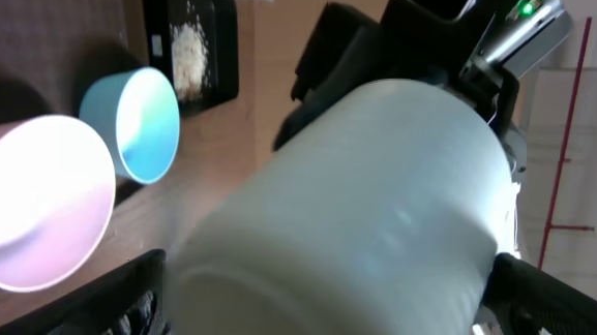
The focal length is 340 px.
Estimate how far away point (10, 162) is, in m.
0.24
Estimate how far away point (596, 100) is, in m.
2.59
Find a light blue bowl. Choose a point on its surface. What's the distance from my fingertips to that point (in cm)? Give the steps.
Where the fingertips would meet: at (327, 268), depth: about 9.5 cm
Light blue bowl: at (140, 123), depth: about 39.3 cm
Forward = object depth - fingertip depth = 39.3 - 9.5 = 29.8 cm
Right of the fingertips: about -22.3 cm
Down from the fingertips: about -6.5 cm
Straight-line distance = sqrt(forward^2 + right^2 + down^2) = sqrt(29.8^2 + (-22.3)^2 + (-6.5)^2) = 37.8 cm
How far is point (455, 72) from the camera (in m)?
0.16
